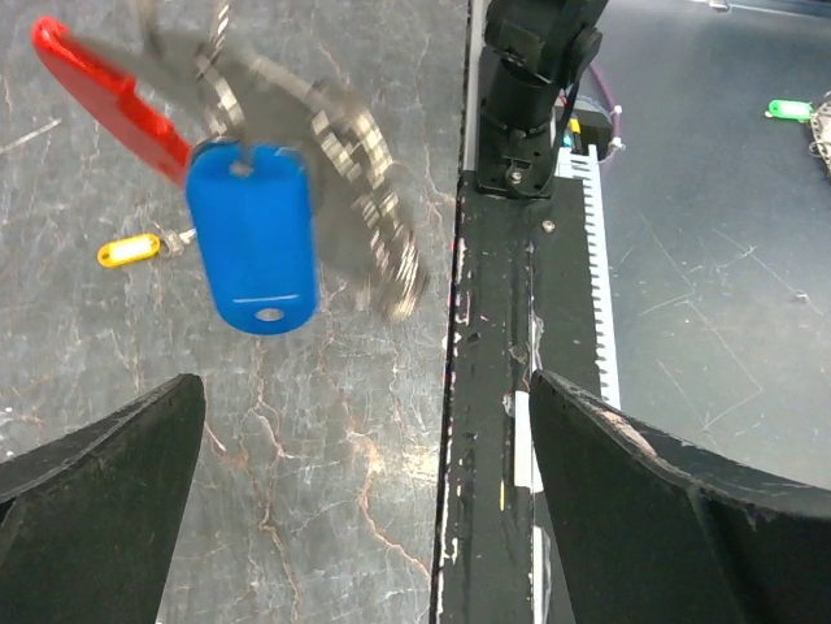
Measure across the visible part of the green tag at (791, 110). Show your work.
Actual size ≈ 4.6 cm
Edges: (767, 108), (812, 113)
Size in pixels = √((812 - 767)² + (113 - 108)²) = 45 px
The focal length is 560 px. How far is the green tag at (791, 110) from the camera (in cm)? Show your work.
Distance = focal length × actual size / size in pixels = 560 × 4.6 / 45 = 57.2 cm
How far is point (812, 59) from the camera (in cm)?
63.5
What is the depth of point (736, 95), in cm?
59.5
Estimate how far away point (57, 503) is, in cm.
8.1
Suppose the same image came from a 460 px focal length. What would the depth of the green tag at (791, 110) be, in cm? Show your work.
Distance = focal length × actual size / size in pixels = 460 × 4.6 / 45 = 47.0 cm
